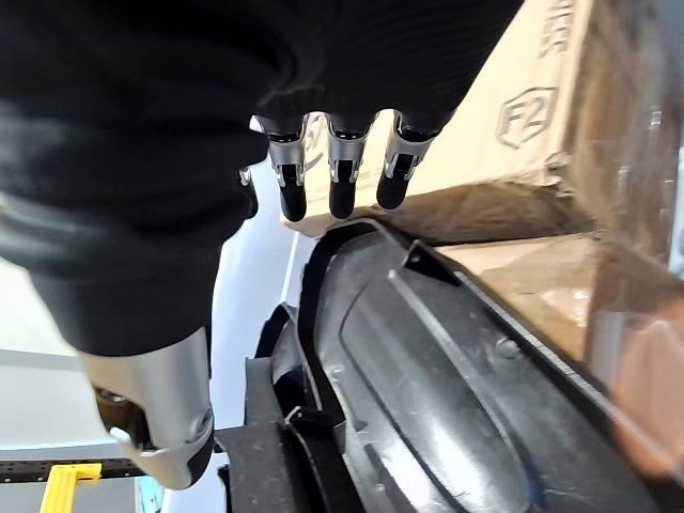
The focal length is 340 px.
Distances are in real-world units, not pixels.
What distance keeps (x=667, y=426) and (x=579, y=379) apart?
52 mm

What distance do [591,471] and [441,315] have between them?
0.10m

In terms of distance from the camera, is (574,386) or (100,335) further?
(574,386)

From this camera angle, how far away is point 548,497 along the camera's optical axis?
145 mm

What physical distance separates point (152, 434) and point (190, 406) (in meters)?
0.01

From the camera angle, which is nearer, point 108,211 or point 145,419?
point 108,211

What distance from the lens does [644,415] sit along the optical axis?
15.6 centimetres

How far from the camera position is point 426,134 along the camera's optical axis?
0.12m

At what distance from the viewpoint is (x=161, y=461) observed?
0.09m

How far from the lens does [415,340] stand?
22.2cm

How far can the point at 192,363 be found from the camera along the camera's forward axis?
0.08 m

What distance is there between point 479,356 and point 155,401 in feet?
0.53

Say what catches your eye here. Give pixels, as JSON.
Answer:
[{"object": "carton", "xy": [502, 118]}]

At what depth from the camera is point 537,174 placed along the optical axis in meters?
0.19

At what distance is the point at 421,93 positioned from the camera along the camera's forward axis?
0.08 m

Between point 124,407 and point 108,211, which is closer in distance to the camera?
point 108,211

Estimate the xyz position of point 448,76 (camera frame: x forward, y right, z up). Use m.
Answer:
(0.073, 0.027, 0.043)

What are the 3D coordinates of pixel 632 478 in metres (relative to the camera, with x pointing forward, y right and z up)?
(0.130, 0.120, -0.079)
